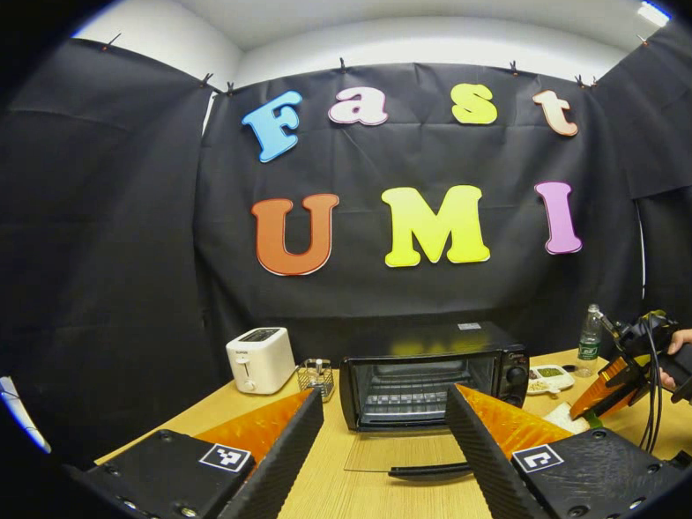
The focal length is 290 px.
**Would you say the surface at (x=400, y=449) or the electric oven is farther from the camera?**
Comparing how far the surface at (x=400, y=449) and the electric oven are from the camera, the farther is the electric oven.

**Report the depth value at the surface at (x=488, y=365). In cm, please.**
From where the picture was taken, the surface at (x=488, y=365) is about 42.9 cm away.

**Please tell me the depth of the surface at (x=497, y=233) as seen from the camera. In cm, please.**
Along the camera's viewing axis, the surface at (x=497, y=233) is 81.1 cm out.

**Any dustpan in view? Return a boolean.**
False

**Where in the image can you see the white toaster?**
(x=261, y=359)

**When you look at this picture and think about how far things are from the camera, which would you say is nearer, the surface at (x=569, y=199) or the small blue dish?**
I can't answer that: there isn't a small blue dish in the photo.

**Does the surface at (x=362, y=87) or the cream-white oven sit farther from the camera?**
I can't spot any cream-white oven.

